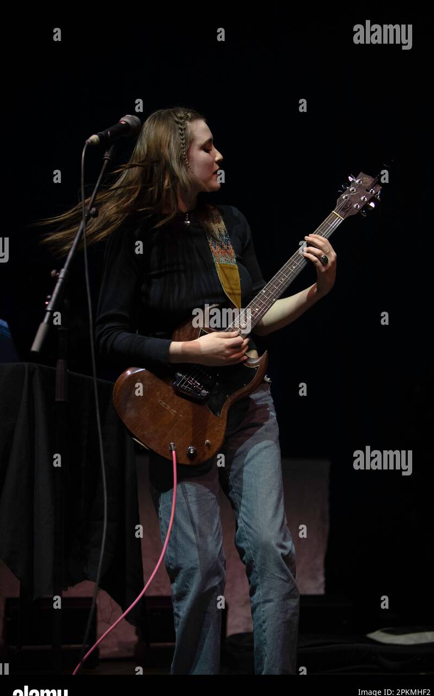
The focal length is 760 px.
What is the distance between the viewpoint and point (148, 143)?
2520 millimetres

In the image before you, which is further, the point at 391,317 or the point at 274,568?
the point at 391,317

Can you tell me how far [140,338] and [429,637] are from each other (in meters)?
2.31

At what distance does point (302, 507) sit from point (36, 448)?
7.46 ft

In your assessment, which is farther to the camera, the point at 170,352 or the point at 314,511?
the point at 314,511

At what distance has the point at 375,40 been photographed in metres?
4.20

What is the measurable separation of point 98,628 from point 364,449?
5.58 ft

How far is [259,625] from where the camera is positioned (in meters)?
2.18

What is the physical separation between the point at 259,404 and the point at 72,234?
2.73 ft

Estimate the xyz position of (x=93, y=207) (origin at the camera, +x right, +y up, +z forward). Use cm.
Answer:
(-39, 44, 239)

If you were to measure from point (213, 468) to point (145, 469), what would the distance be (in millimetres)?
1836

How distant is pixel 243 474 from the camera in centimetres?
229

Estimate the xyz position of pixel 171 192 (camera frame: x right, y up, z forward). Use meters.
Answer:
(-0.15, 0.50, 2.48)

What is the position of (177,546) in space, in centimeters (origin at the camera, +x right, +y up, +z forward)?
(-12, -58, 223)

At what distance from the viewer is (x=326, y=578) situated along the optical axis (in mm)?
4264

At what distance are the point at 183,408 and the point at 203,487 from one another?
24 centimetres

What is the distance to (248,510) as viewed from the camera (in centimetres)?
224

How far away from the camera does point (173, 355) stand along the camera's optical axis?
225 cm

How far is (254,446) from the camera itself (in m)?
2.30

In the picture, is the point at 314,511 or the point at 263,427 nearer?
the point at 263,427

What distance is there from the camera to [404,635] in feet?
12.0
